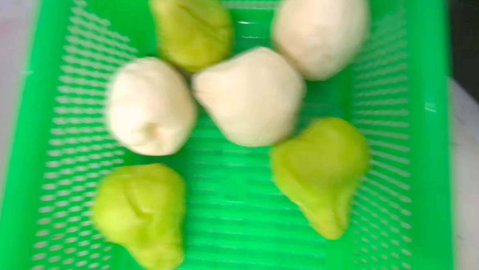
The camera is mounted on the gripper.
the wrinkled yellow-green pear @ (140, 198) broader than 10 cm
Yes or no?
no
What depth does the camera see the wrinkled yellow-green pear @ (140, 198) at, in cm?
20.6 cm, roughly.
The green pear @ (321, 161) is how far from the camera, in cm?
Looks like 19.1 cm.
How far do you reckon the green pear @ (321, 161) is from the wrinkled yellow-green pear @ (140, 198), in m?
Straight line: 0.134 m.
